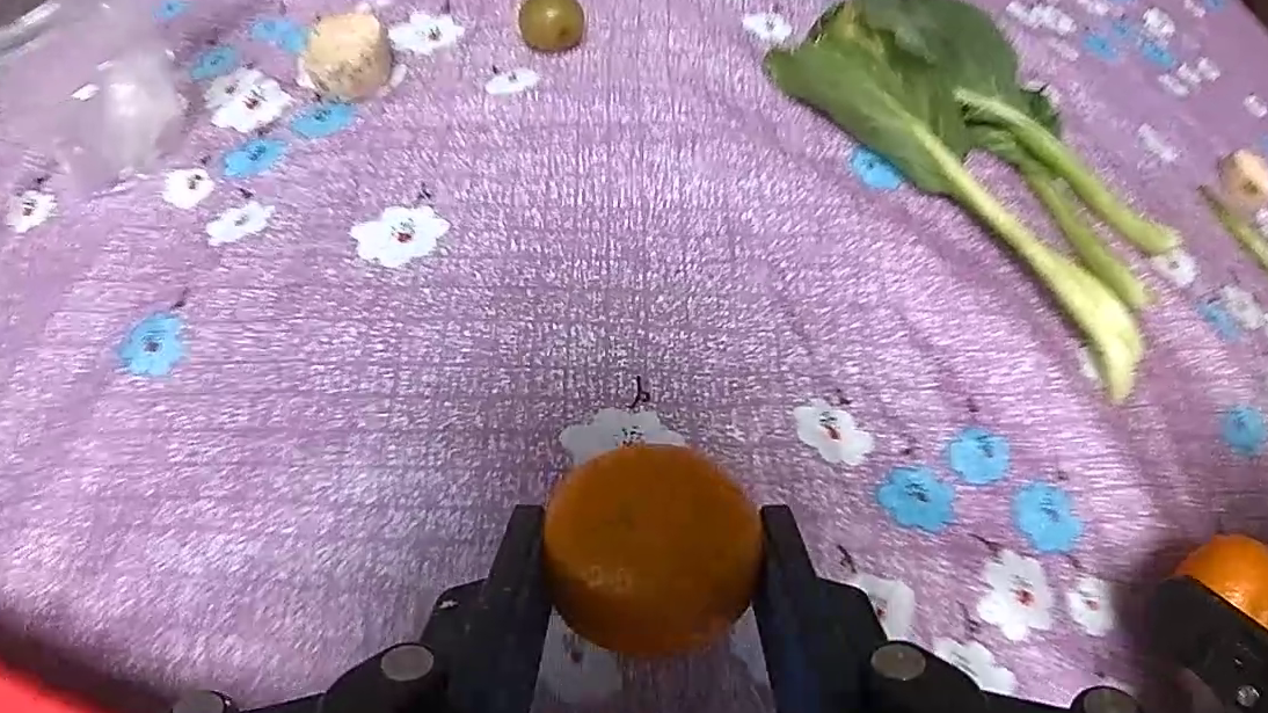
is the orange at column 651, row 539 over 20 millimeters wide -> Yes
